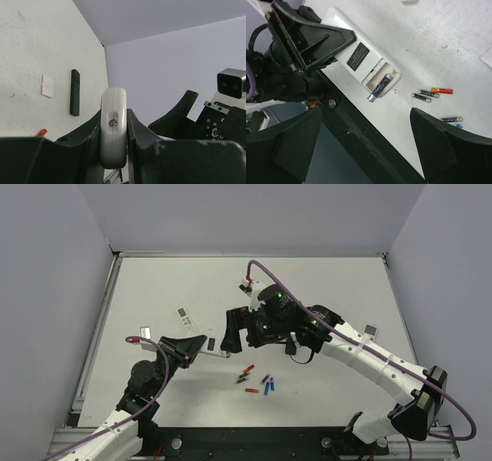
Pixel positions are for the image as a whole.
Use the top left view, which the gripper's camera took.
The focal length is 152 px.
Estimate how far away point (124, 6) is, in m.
0.713
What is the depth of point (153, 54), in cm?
91.1
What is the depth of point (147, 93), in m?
0.868
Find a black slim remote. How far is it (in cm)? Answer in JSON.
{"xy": [75, 92], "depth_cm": 46.1}
